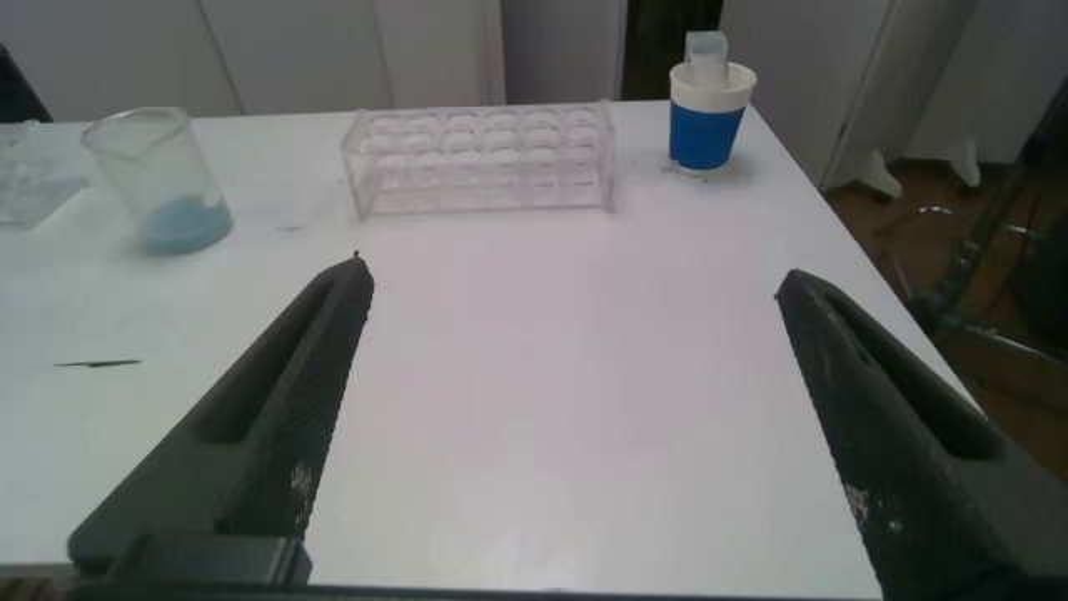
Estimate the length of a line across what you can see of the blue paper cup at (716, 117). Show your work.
Actual size ~ 6.3 cm
Edge pixels: (671, 117), (741, 117)
Size in the image = 741 - 671 = 70 px
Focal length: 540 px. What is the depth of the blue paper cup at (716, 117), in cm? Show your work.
Depth = focal length * actual size / size in the image = 540 * 6.3 / 70 = 48.6 cm
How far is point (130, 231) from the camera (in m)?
0.508
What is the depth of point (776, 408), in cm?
33.7
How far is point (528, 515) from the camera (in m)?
0.293
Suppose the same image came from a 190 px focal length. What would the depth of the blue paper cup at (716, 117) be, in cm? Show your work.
Depth = focal length * actual size / size in the image = 190 * 6.3 / 70 = 17.1 cm
